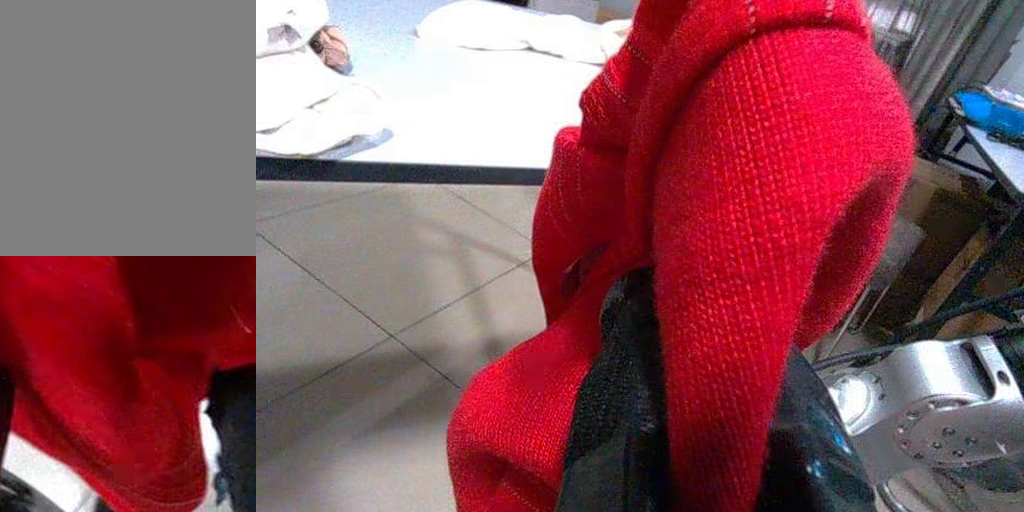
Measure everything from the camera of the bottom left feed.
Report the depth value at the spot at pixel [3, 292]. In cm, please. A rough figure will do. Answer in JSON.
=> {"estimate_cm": 9}
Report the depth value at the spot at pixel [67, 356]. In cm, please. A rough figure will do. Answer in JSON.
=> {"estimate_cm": 10}
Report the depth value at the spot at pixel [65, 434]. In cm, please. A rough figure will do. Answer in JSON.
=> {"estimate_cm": 11}
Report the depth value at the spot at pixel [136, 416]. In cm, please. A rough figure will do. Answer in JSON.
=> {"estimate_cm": 11}
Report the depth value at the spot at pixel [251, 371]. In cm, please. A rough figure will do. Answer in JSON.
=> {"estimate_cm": 9}
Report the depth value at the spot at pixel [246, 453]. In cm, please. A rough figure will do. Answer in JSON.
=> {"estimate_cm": 9}
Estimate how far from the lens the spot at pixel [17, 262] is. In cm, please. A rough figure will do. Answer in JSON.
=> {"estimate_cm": 9}
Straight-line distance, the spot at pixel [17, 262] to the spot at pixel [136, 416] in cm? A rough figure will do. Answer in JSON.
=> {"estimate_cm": 4}
